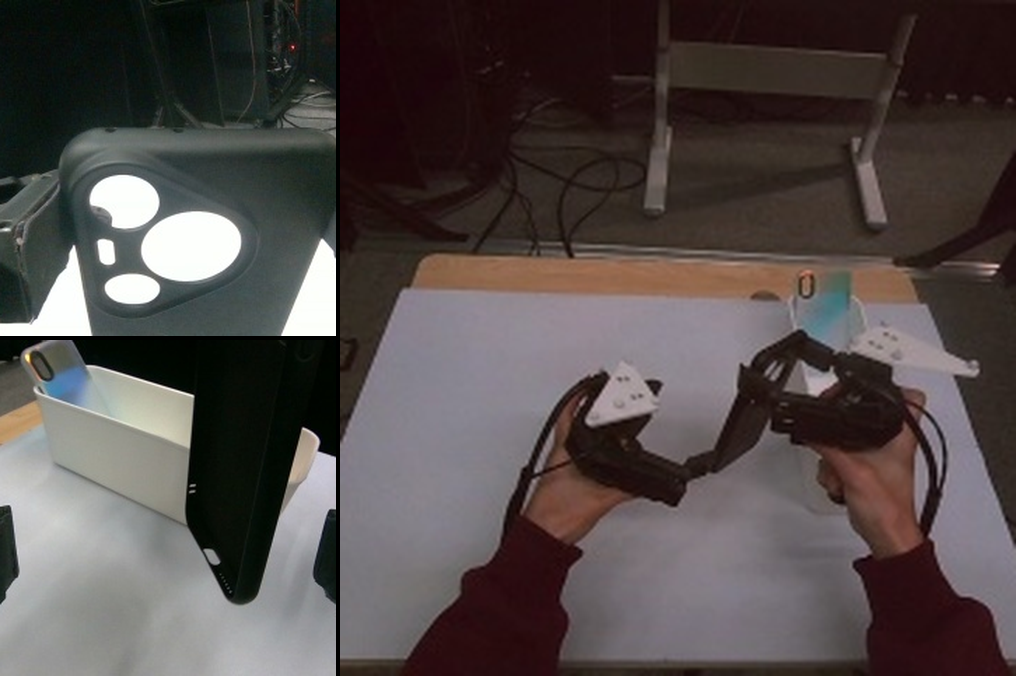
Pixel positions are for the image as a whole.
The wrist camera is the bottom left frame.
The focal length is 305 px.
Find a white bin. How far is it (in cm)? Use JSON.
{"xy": [121, 445], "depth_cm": 29.2}
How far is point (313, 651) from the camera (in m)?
0.232
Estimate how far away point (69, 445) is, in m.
0.336
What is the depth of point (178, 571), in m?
0.277
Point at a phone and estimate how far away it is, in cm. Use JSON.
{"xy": [56, 375], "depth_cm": 33.0}
